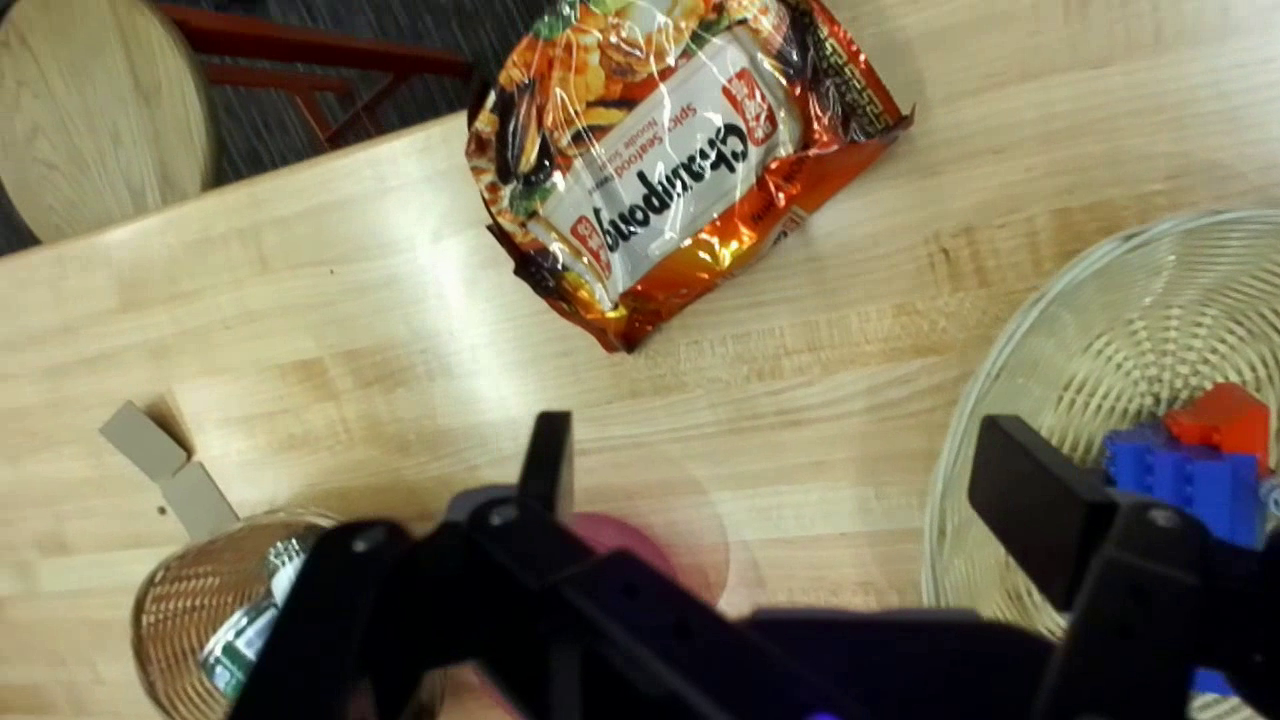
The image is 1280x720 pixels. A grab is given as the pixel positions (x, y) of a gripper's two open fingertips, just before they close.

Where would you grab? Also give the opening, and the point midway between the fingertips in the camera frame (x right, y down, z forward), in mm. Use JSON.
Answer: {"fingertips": [[107, 415], [184, 455]], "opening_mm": 64, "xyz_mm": [-316, 48, 468]}

